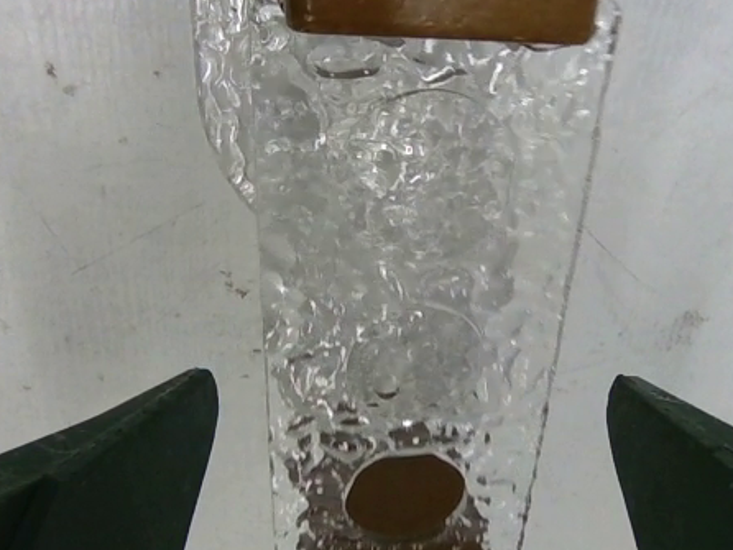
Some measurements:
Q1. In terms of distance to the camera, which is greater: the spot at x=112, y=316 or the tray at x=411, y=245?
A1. The spot at x=112, y=316.

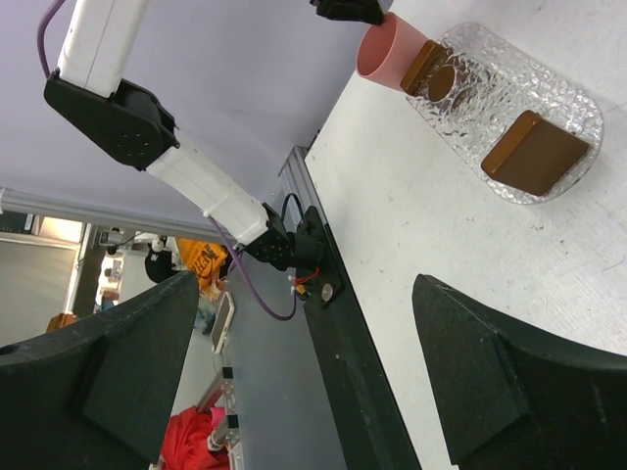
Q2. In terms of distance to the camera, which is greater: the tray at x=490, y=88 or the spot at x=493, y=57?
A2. The spot at x=493, y=57.

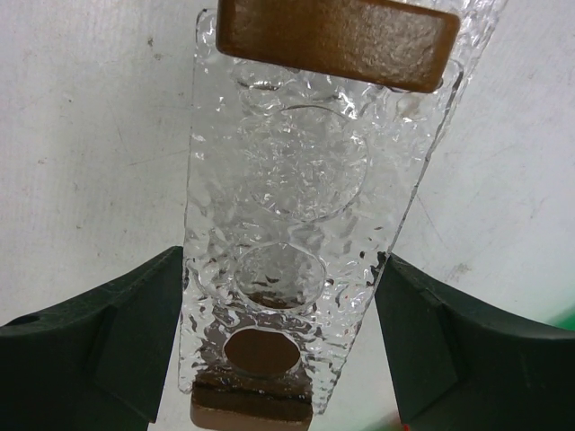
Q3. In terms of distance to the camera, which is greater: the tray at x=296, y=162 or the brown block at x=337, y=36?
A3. The tray.

